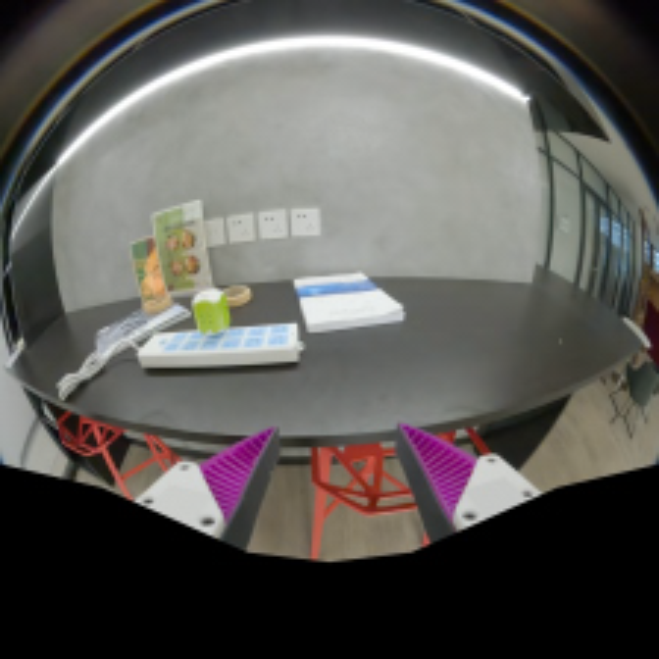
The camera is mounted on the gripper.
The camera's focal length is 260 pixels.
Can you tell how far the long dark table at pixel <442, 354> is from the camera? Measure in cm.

Approximately 43.8 cm.

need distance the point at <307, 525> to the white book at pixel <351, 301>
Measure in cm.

Approximately 109.5 cm.

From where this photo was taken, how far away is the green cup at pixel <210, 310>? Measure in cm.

Approximately 41.5 cm.

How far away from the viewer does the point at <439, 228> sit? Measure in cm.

Approximately 76.3 cm.

